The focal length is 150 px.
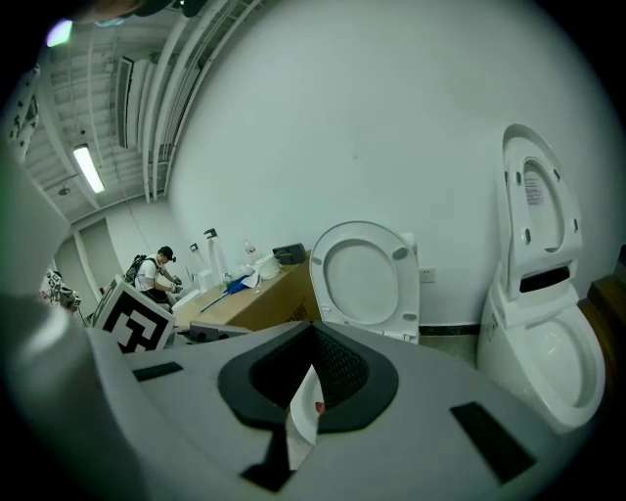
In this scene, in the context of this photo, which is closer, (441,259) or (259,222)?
(441,259)

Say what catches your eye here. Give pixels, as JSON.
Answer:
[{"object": "thin white strip", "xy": [301, 420]}, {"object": "person", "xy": [155, 272]}]

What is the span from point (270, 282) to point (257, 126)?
0.944 meters

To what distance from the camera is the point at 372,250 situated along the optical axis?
0.407m

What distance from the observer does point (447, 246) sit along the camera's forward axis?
51.0cm

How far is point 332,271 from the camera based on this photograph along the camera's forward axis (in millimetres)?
506

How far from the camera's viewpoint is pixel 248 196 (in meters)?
1.001

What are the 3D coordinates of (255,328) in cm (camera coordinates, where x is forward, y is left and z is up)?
(52.2, 22.8, -31.3)

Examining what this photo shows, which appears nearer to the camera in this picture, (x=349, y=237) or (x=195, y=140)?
(x=349, y=237)

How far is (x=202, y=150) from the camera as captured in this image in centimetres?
112.6

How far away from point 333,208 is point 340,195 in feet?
0.263

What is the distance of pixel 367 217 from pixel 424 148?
38.1cm

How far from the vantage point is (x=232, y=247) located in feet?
4.616

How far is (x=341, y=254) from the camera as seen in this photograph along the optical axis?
0.468 metres

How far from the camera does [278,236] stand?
3.271ft

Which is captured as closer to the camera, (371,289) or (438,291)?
(371,289)

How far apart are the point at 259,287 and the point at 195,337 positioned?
53.9cm

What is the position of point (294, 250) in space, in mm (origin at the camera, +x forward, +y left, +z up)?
(789, 100, -8)
